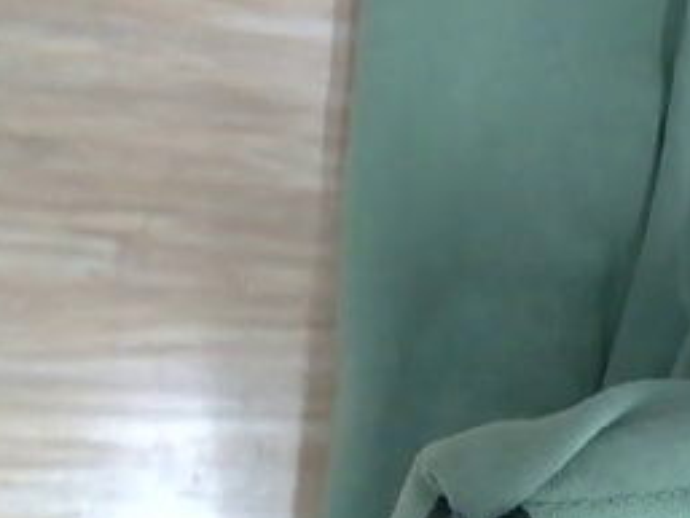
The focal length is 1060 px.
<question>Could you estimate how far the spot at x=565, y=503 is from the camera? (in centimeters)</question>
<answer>14.0 centimeters</answer>
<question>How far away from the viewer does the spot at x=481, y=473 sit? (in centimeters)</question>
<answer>13.8 centimeters</answer>
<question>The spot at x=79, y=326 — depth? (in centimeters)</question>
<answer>21.2 centimeters</answer>
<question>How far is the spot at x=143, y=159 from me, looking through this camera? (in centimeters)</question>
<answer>20.8 centimeters</answer>
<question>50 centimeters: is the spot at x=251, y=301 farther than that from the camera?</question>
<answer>Nope</answer>
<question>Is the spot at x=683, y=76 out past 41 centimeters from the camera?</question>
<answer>Nope</answer>
